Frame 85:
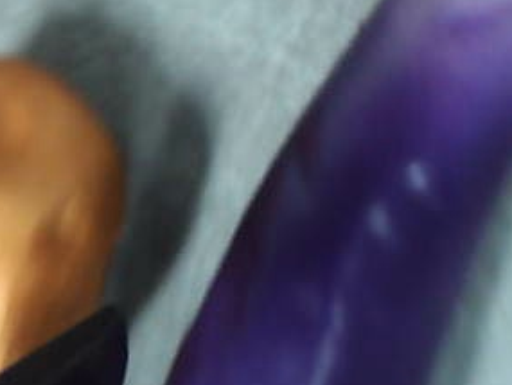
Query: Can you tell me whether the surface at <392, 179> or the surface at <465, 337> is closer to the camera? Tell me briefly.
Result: The surface at <392, 179> is nearer.
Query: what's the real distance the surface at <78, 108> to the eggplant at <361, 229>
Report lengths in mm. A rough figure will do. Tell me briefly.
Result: They're about 66 millimetres apart.
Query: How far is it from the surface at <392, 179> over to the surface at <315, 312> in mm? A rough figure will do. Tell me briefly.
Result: I'd say 24 millimetres.
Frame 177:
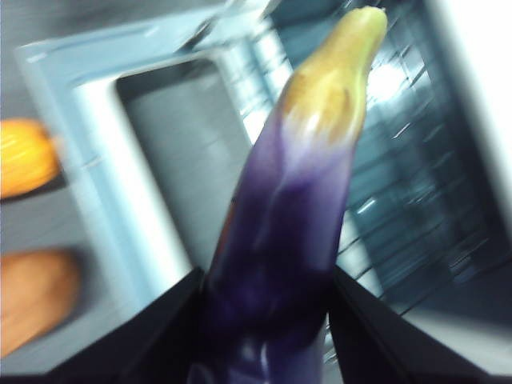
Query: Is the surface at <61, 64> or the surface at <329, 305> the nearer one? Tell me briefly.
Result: The closer one is the surface at <329, 305>.
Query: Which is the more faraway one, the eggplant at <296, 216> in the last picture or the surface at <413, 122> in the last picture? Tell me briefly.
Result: Farther: the surface at <413, 122> in the last picture
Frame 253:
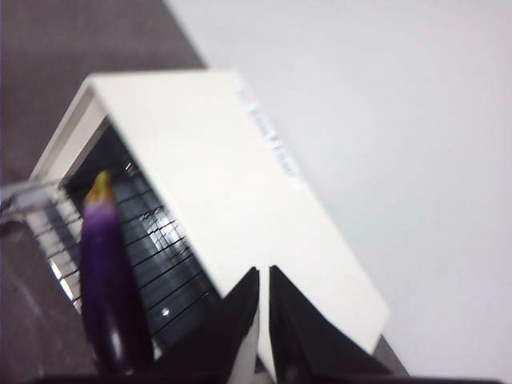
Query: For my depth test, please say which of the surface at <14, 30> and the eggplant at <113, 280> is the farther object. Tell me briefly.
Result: The surface at <14, 30>, I'd say.
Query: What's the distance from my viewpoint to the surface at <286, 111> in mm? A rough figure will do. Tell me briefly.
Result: The depth is 717 millimetres.
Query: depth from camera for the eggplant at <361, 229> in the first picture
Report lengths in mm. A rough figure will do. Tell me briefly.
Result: Roughly 127 millimetres from the viewpoint.
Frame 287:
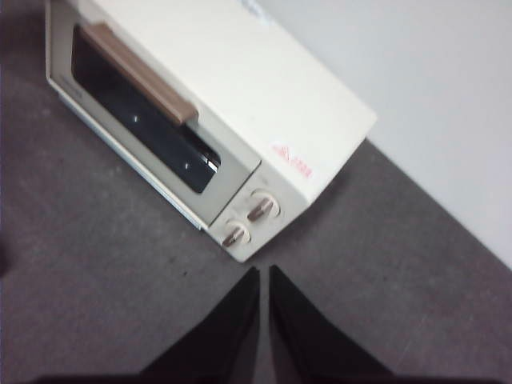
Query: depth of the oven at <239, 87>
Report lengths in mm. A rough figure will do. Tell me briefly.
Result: Somewhere near 379 millimetres.
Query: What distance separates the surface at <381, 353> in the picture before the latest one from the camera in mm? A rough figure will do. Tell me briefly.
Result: Somewhere near 732 millimetres.
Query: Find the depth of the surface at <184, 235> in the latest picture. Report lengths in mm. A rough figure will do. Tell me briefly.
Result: Its depth is about 492 millimetres.
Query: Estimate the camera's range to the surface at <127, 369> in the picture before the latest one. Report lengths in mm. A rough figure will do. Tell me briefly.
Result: I'd say 263 millimetres.
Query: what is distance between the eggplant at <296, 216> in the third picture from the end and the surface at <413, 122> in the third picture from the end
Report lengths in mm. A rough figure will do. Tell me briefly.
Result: Roughly 276 millimetres.
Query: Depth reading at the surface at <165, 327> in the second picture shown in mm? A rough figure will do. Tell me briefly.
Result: It's 82 millimetres away.
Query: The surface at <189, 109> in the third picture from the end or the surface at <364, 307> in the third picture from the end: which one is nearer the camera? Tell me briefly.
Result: The surface at <364, 307> in the third picture from the end, I think.
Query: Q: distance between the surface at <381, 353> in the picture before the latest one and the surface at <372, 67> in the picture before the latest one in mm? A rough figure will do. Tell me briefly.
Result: They're about 554 millimetres apart.
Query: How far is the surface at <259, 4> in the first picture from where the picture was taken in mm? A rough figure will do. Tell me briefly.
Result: About 165 millimetres from the camera.
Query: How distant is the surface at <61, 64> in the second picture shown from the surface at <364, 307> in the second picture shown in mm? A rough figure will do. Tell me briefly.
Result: approx 282 millimetres
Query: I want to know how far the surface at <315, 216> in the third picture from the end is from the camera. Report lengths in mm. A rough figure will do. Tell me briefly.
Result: I'd say 91 millimetres.
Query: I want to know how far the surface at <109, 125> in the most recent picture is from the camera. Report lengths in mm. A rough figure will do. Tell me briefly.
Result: That's 474 millimetres.
